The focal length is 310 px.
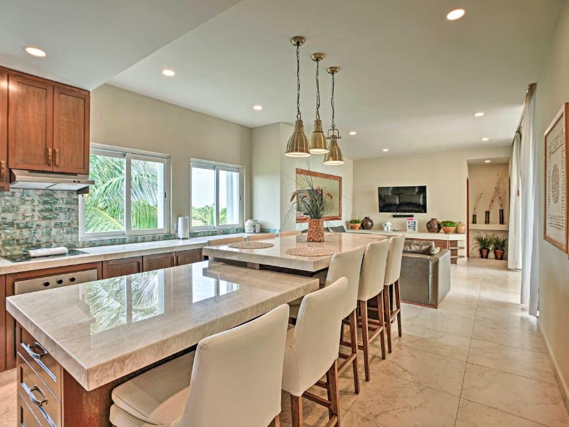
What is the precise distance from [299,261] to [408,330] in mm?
2175

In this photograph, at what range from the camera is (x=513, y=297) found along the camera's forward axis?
4565 mm

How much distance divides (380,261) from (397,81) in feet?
7.36

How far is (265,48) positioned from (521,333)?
151 inches

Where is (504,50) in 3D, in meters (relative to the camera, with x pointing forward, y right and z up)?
(2.88, 2.01, 1.49)

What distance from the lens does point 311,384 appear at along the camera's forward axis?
4.49 ft

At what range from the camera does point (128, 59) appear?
7.98 ft

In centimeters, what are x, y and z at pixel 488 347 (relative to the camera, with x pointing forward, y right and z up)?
(296, 192, -126)

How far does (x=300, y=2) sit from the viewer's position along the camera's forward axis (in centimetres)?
215

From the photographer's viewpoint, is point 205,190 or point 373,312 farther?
point 205,190

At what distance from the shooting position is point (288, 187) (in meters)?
5.32

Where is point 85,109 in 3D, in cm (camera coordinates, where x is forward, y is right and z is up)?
(305, -200, 104)

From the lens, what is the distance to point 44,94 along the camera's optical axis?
2758 millimetres

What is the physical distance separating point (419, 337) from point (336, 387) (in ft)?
6.09

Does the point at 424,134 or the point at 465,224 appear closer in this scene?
the point at 424,134

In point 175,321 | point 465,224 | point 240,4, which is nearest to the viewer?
point 175,321

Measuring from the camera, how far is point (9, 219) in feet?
9.21

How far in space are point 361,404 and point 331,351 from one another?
859mm

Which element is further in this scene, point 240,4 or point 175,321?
point 240,4

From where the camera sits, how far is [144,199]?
3.99m

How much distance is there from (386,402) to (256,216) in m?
3.72

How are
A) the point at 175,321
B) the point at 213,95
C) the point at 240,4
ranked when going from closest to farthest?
the point at 175,321, the point at 240,4, the point at 213,95

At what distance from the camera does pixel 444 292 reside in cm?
444
